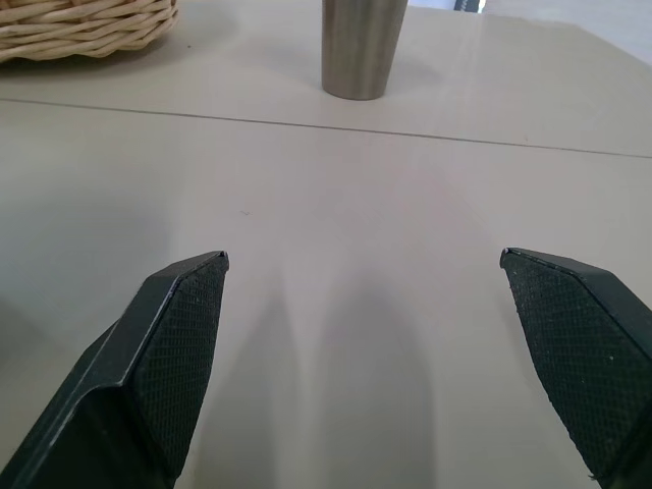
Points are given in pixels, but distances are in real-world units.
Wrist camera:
How far is it from pixel 311,288 over to pixel 462,454?
=> approx. 7.0 centimeters
Depth check: is pixel 159,444 in front of pixel 519,149 from the camera's point of view? Reply YES or NO.
=> YES
How distant is pixel 526,288 from pixel 159,444?
=> approx. 8.2 centimeters
